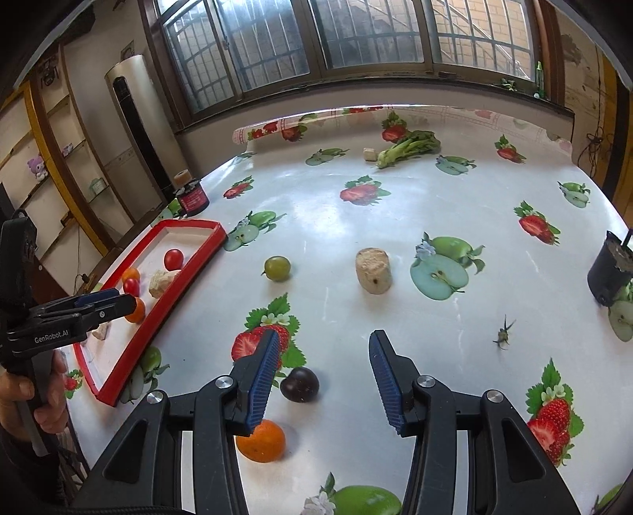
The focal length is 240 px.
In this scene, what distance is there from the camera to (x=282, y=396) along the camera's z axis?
17.5cm

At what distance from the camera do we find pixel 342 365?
185 mm

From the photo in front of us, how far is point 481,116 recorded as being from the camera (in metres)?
0.364

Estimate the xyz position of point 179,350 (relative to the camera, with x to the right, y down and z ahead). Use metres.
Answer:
(-0.156, 0.085, 0.223)

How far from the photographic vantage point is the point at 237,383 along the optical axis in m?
0.076

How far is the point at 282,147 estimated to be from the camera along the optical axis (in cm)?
57.5

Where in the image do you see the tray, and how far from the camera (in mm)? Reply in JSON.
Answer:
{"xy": [174, 301], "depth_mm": 263}

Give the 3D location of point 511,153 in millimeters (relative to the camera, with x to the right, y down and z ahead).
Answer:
(412, -261, 363)

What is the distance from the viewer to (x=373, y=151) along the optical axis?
40.5cm

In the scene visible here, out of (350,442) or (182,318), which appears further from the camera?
(182,318)

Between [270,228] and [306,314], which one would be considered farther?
[270,228]

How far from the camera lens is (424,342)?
0.181m

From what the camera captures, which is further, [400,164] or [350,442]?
[400,164]

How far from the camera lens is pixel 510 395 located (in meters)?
0.128

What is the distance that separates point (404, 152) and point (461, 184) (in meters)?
0.127

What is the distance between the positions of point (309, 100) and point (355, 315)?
1372 millimetres

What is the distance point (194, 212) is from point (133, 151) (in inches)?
79.97

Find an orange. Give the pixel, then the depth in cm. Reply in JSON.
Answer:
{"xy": [261, 441], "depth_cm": 12.8}

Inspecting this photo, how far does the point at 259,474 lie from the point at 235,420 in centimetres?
12.7

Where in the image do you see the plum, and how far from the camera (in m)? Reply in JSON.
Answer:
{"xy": [300, 384], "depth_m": 0.159}
